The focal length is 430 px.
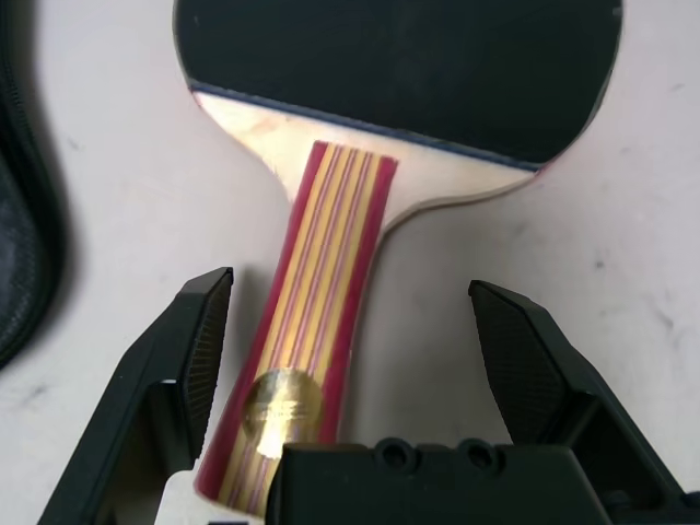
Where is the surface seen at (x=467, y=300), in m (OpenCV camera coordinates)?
(0.043, 0.013, 0.151)

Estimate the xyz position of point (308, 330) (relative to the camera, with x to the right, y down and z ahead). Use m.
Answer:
(-0.011, 0.021, 0.130)

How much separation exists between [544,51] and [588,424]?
0.135 meters

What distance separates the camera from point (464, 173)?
0.153 metres

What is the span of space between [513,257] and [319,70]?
0.326 ft

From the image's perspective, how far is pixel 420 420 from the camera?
14.3cm

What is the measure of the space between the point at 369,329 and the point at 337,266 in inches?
1.12

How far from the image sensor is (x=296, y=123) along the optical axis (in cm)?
15.9

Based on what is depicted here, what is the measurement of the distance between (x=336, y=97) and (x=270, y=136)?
28 millimetres

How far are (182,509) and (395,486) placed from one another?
0.360ft

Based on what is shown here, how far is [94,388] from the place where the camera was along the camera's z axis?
147 mm

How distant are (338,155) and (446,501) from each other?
0.379 feet

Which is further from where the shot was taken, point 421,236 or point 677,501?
point 421,236

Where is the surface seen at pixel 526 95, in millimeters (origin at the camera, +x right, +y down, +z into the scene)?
(67, -61, 156)

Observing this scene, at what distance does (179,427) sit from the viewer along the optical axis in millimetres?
83

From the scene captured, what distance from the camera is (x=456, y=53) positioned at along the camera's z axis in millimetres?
160

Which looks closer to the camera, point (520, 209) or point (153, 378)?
point (153, 378)

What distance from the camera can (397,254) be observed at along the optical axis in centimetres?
15.5

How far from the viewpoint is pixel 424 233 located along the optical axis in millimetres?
157

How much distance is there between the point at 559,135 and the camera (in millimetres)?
154
